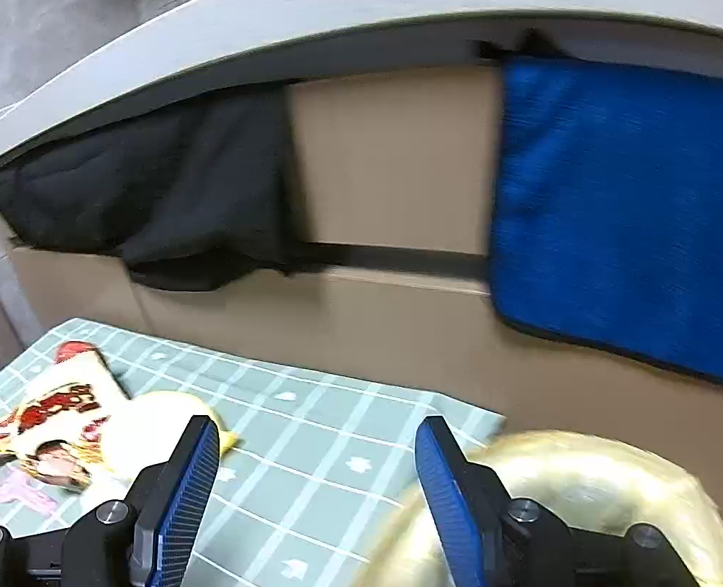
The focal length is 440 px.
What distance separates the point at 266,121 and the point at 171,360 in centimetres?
30.5

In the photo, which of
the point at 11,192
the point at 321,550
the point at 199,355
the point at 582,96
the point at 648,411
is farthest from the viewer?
the point at 11,192

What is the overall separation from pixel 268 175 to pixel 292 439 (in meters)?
0.214

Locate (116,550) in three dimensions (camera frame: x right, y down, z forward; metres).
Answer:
(-0.043, 0.047, 0.061)

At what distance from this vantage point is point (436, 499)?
0.099m

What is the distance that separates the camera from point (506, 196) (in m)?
0.253

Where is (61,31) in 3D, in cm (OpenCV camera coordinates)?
(-67.9, -63.3, 72.7)

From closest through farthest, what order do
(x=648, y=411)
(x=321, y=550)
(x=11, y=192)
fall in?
(x=321, y=550) < (x=648, y=411) < (x=11, y=192)

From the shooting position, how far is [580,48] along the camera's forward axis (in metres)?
0.204

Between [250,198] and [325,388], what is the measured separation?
0.619ft

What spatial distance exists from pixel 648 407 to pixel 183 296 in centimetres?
47.6

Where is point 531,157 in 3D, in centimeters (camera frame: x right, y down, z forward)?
(10.0, -7.9, 23.9)

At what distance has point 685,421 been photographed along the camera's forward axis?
0.906ft

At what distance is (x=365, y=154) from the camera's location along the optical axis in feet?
0.968

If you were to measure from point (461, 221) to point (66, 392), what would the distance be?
38.3 cm

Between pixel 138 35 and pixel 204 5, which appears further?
pixel 138 35

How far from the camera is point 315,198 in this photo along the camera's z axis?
33.2 centimetres

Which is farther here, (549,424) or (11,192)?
(11,192)

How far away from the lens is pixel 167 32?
0.270 m

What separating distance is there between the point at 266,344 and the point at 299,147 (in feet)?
0.710

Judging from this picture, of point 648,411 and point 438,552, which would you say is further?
point 648,411

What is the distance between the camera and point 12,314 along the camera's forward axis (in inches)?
29.45

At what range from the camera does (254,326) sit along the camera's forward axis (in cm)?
44.3
